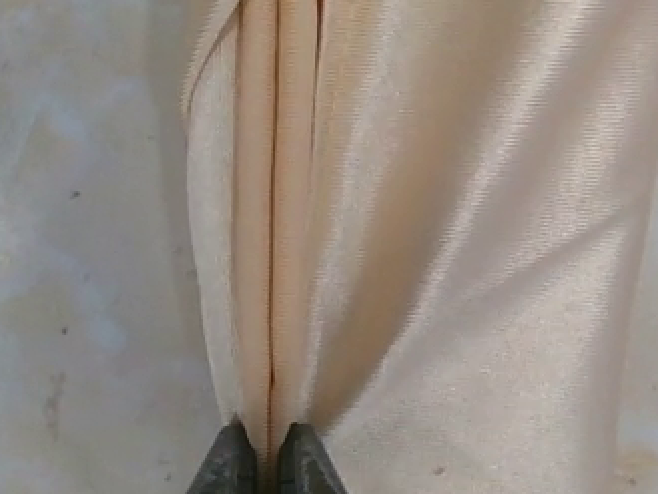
Is it the case that the spot at pixel <634, 159> lies farther from the camera than the spot at pixel <25, 410>? Write 1 for yes and 0 for no. 1
Where along the depth axis is the spot at pixel <7, 99>, counting from the camera, in centimetres? Leave out the unit. 13.5
Estimate how far from the lens the spot at pixel <584, 21> is. Give it in centimetres. Leave out the unit. 15.5
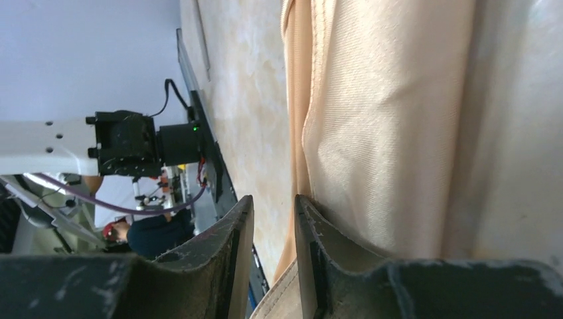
Is it the case that the spot at pixel <89, 135> lies farther from the camera than the spot at pixel <107, 102>? Write 1 for yes and 0 for no. 0
Where along the depth axis is the spot at pixel <255, 216>, counting from the camera, in centimetres? Leave out the unit. 27.0
Estimate how far from the lens the spot at pixel <463, 67> is. Give it in centimetres. Leave out the unit. 7.0
